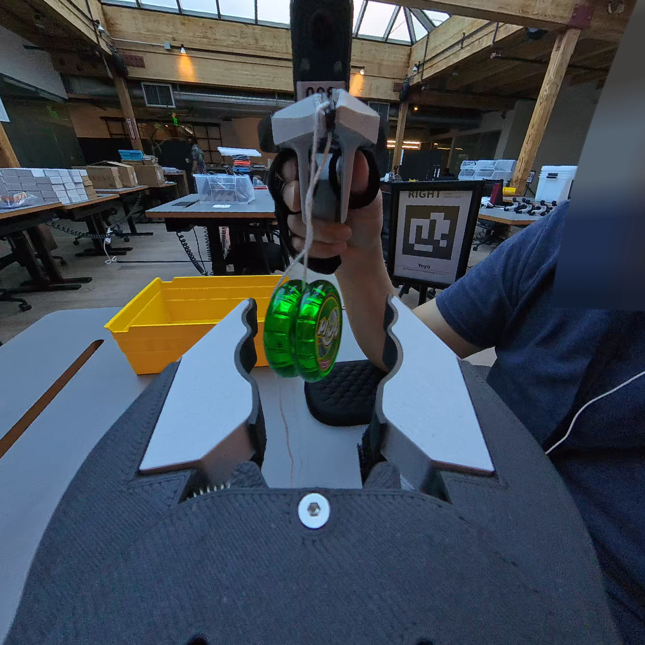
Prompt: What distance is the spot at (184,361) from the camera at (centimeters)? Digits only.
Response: 9.0

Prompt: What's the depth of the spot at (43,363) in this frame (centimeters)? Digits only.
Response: 47.7

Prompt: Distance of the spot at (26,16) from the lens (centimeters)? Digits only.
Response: 463.9

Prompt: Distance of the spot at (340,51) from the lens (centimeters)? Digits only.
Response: 20.0

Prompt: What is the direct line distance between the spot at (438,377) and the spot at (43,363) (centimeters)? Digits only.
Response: 65.9

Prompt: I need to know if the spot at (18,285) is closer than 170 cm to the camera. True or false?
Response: False

